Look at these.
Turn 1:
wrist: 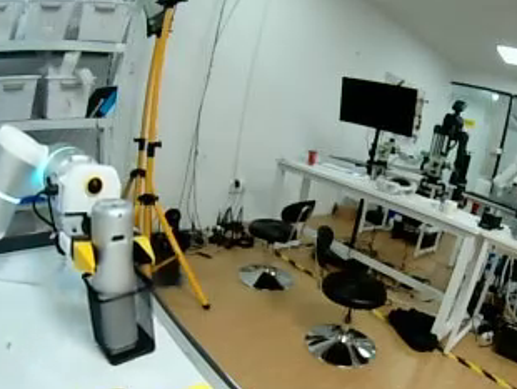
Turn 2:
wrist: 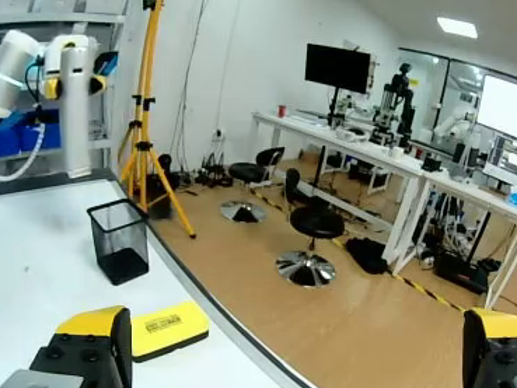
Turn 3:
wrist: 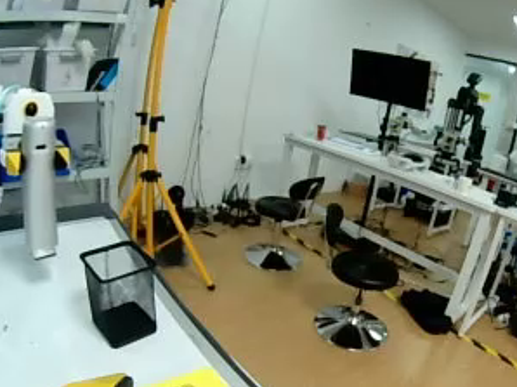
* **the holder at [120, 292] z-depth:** 1.3 ft
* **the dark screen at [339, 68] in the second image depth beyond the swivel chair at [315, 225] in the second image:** 2.3 ft
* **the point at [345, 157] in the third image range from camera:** 6.9 ft
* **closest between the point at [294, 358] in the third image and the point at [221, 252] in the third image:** The point at [294, 358] in the third image
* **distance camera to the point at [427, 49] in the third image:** 14.1 ft
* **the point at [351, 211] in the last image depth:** 11.5 ft
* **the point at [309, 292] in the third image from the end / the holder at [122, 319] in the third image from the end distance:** 6.5 ft
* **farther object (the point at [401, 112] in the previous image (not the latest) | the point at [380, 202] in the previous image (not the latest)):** The point at [401, 112] in the previous image (not the latest)
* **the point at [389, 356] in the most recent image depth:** 4.9 ft
